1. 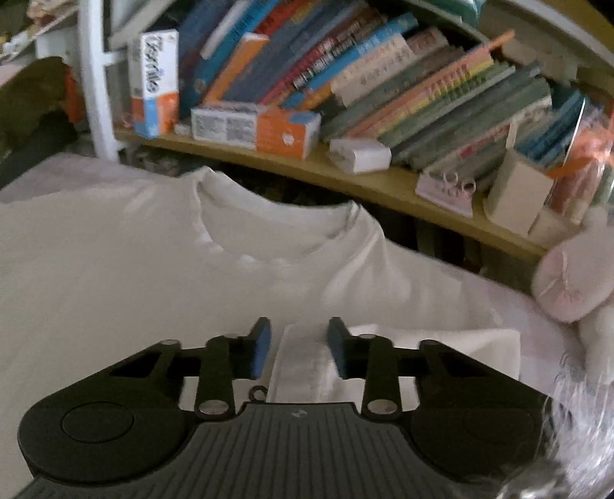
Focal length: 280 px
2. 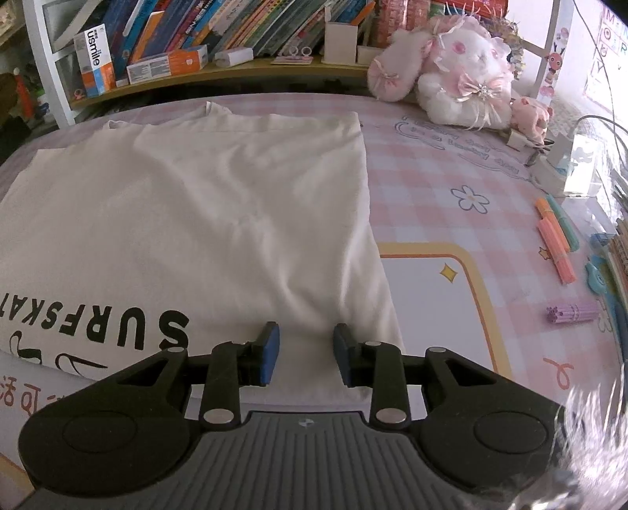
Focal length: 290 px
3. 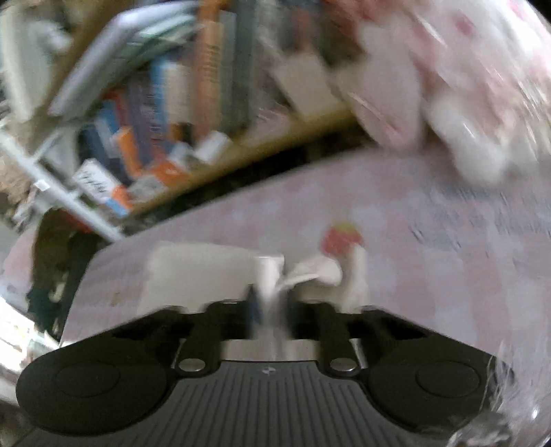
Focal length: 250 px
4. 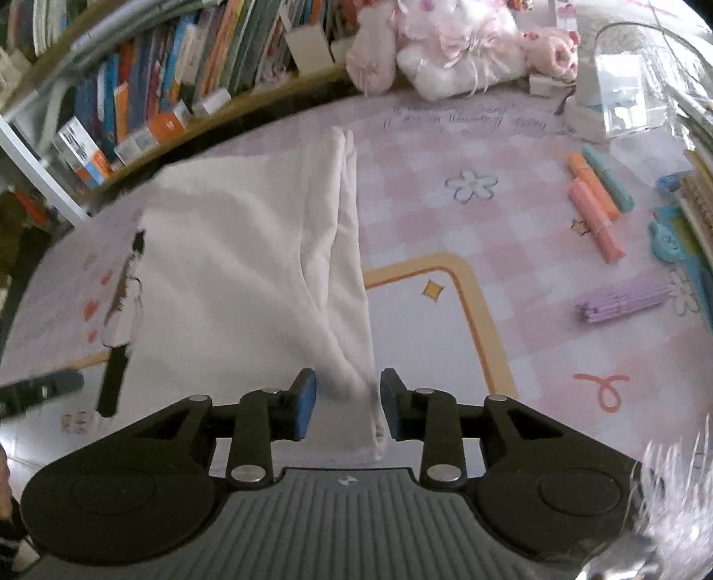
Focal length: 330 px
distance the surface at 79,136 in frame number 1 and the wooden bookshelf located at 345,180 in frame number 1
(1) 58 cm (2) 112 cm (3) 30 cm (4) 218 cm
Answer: (1)
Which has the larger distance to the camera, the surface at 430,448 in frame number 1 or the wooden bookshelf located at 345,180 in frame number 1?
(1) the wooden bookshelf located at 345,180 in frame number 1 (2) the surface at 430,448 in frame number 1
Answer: (1)
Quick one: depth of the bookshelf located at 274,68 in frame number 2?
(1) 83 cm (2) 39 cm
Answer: (2)
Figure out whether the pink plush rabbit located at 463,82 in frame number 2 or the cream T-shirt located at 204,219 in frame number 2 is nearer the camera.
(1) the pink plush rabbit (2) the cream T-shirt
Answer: (2)
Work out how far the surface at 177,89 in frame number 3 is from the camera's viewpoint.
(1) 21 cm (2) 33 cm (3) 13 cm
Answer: (2)
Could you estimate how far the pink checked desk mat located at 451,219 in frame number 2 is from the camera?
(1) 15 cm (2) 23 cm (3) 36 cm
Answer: (2)
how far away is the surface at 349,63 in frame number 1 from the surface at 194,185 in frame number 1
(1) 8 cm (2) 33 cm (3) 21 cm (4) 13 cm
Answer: (3)
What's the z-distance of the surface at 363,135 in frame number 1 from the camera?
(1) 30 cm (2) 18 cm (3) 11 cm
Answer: (1)
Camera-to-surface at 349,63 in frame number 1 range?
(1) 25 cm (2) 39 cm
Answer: (1)
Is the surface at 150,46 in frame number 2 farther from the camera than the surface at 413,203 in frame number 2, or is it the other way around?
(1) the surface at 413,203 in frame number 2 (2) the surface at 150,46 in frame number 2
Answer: (2)
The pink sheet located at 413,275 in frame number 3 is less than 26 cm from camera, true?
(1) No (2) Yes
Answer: (2)
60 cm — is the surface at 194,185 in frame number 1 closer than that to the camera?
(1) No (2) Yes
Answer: (2)
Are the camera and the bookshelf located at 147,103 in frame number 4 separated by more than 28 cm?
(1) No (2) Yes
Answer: (2)
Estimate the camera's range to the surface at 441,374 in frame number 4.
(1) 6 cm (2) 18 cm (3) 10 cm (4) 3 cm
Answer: (2)
